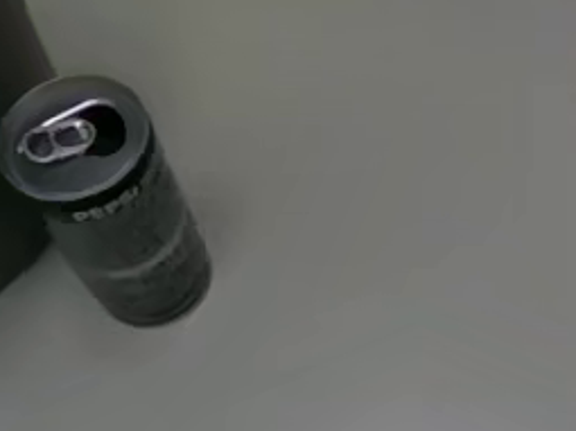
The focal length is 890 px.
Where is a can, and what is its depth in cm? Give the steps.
Location: (98, 170)
Endpoints: (55, 240), (164, 160)
Apparent size = √((164 − 55)² + (240 − 160)²) = 135 px
Real size ≈ 4.8 cm
Distance = focal length × real size ÷ apparent size = 890 × 4.8 ÷ 135 = 31.6 cm
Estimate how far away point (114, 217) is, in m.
0.308
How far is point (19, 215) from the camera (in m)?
0.371
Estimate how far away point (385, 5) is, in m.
0.457
